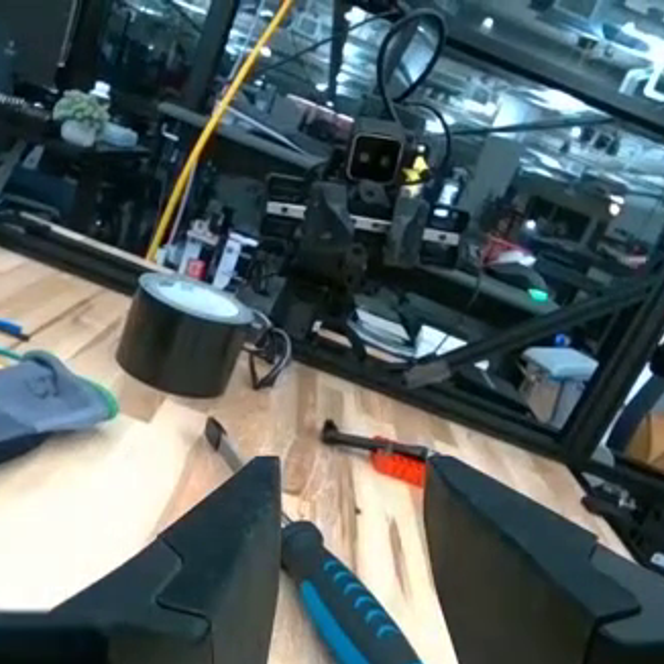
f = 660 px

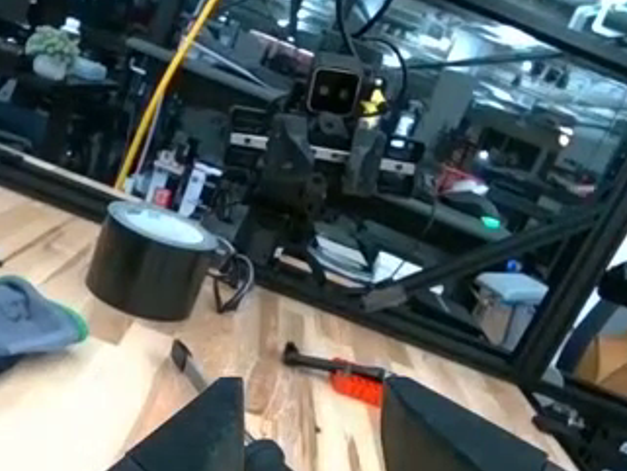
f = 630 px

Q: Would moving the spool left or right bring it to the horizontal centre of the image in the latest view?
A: right
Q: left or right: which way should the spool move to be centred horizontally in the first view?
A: right
